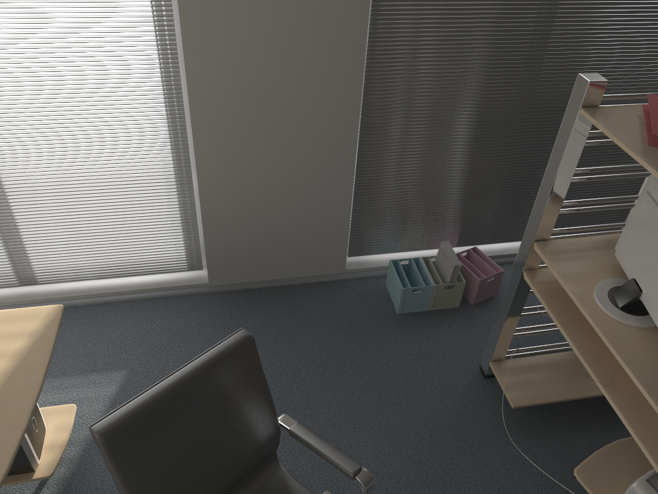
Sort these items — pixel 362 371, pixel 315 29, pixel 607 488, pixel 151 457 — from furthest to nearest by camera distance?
pixel 362 371, pixel 315 29, pixel 607 488, pixel 151 457

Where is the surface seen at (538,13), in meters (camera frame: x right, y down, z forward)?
(0.99, -1.10, 2.69)

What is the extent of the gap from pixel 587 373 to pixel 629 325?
889 millimetres

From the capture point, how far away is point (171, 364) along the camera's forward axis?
284 cm

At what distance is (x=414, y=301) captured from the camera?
3.16 meters

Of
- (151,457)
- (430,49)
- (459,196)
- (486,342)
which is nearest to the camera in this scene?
(151,457)

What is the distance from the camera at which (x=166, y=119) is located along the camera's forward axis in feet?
8.74

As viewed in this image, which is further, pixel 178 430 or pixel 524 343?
pixel 524 343

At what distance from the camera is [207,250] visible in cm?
309

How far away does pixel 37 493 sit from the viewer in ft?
7.56

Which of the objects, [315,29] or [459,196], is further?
[459,196]

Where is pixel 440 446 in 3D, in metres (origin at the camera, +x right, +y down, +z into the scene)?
(0.50, 0.90, 2.56)

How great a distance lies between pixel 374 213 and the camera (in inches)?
128

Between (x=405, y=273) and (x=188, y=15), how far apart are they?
182cm

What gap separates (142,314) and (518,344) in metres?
2.03

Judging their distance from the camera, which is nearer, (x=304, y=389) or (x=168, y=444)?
(x=168, y=444)

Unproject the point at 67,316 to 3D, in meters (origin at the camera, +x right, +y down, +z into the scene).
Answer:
(-1.40, 0.37, 3.05)

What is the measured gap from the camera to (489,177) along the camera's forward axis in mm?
3256

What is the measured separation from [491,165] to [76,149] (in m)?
2.16

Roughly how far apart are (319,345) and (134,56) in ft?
5.38

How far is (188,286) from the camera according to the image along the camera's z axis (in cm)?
323

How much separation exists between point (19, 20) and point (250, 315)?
68.3 inches

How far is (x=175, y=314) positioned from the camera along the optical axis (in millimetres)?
3110
